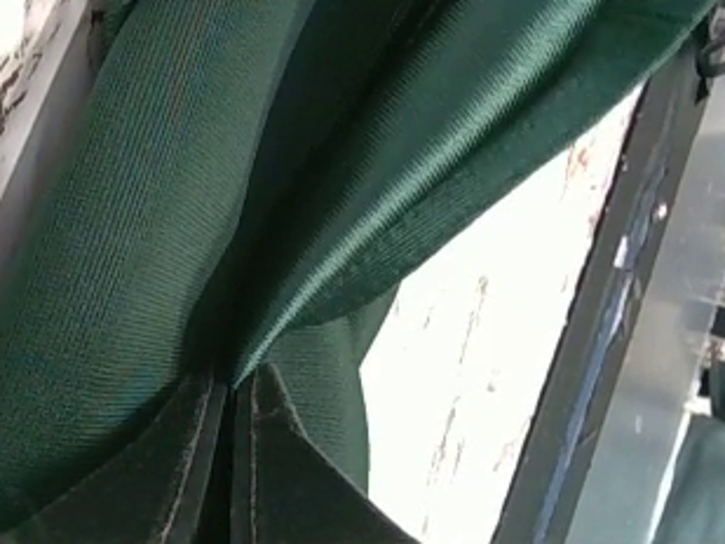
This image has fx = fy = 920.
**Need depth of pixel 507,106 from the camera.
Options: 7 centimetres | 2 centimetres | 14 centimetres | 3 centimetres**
14 centimetres

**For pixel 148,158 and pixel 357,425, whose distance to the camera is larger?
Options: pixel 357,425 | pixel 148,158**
pixel 357,425

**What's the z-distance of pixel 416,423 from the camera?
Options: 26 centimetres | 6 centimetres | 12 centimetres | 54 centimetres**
26 centimetres

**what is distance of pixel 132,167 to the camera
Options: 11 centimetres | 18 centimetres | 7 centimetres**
11 centimetres

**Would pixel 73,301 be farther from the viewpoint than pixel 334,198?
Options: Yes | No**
No

